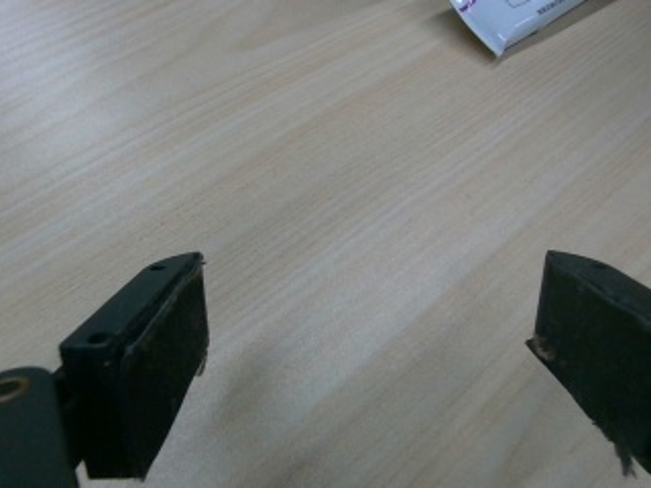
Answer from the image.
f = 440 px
sensor-to-point (566, 344) distance (mm): 83
depth of point (259, 297) (mm): 130
distance to point (151, 23) minus distance to point (416, 306) (mm): 71
straight-line distance point (566, 344) to point (416, 306) (mm): 49
point (106, 29) vs point (631, 188) nearer camera: point (631, 188)
